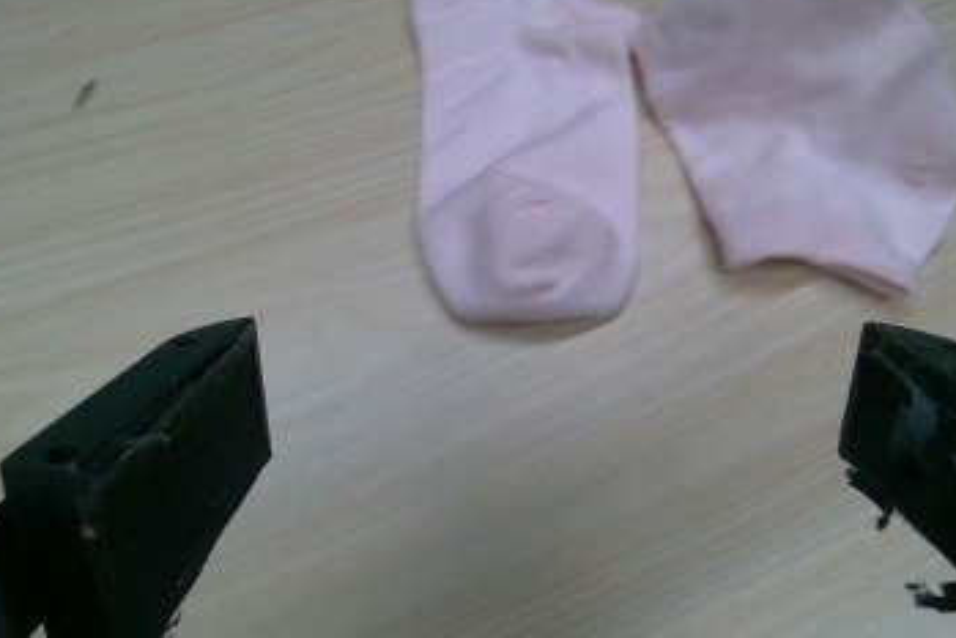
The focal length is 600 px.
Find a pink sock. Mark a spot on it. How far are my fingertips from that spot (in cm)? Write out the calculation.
Where the fingertips would meet: pixel (549, 349), depth ≈ 11.4 cm
Pink sock: pixel (530, 105), depth ≈ 22.2 cm
Forward = object depth - fingertip depth = 22.2 - 11.4 = 10.8 cm
Right of the fingertips ≈ 0.2 cm
Down from the fingertips ≈ -8.4 cm
Straight-line distance = √(forward² + right² + down²) = √(10.8² + 0.2² + (-8.4)²) = 13.7 cm
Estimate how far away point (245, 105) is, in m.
0.224
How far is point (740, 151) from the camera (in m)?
0.215
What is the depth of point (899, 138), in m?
0.218
